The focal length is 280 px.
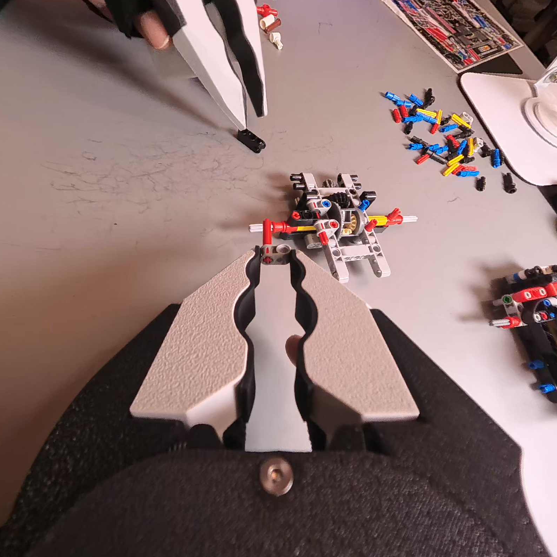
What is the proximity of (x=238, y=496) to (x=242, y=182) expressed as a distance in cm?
19.5

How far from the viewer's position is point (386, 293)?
0.669 ft

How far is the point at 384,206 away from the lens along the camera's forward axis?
0.235 m

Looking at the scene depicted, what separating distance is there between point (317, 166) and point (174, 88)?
0.131m

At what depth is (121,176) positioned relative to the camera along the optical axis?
0.186 meters

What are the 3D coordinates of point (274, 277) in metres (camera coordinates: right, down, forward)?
(-0.002, -0.001, 0.187)

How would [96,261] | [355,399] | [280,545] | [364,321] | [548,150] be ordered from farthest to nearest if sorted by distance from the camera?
[548,150] > [96,261] > [364,321] > [355,399] > [280,545]

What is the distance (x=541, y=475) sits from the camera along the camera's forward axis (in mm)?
181

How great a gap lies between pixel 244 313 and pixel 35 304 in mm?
123

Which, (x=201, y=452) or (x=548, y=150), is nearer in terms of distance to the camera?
(x=201, y=452)

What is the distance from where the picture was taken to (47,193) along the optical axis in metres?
0.170

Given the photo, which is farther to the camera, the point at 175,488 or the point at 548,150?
the point at 548,150

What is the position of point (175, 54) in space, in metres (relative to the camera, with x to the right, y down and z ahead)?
(-0.067, -0.147, 0.185)

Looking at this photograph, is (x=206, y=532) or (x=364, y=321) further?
(x=364, y=321)

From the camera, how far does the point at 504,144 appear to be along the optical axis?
309 millimetres

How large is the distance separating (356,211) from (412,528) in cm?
17.7

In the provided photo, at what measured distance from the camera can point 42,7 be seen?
0.728 ft

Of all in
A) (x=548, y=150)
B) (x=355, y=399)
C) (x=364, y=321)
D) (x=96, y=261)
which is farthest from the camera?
(x=548, y=150)

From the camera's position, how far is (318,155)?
0.781 feet

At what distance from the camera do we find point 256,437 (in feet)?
0.492

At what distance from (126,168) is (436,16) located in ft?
1.571

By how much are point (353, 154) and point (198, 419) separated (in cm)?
24.7

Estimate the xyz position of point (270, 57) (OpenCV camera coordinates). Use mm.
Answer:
(-7, -213, 271)
